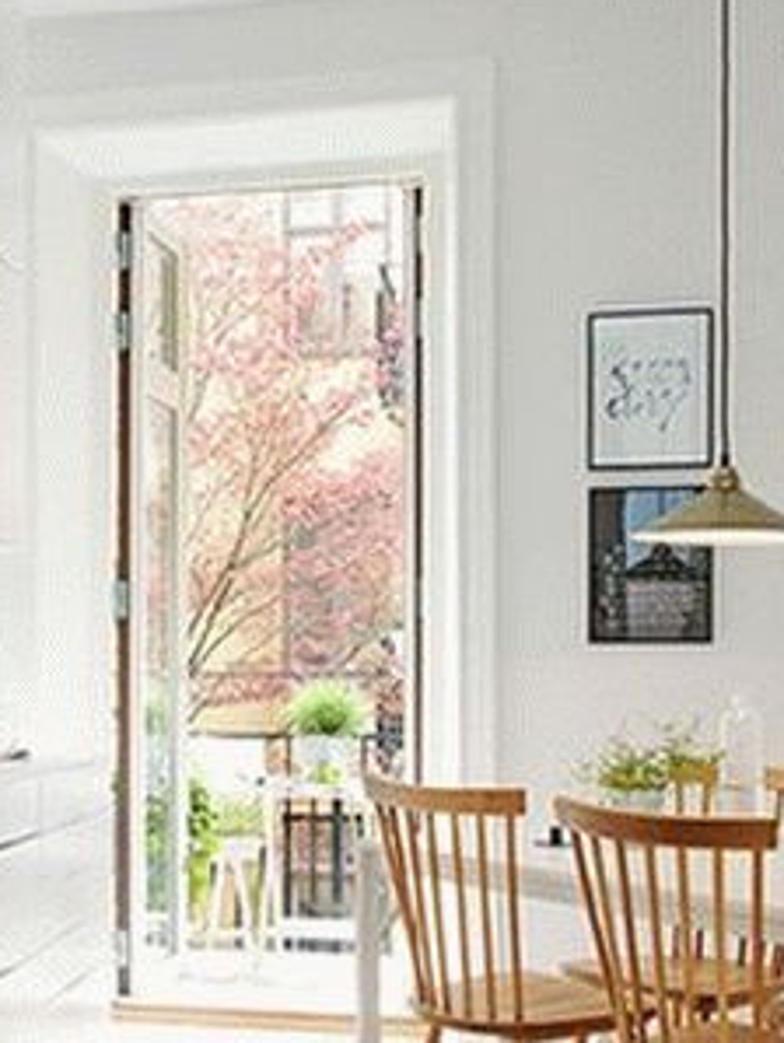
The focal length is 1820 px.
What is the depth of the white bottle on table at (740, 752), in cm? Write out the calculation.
Edge pixels: (738, 694), (743, 812)
Actual size ≈ 23.7 cm
Size in pixels = sqrt((743 - 738)^2 + (812 - 694)^2) = 118 px
Depth = focal length * actual size / size in pixels = 1820 * 23.7 / 118 = 365.5 cm
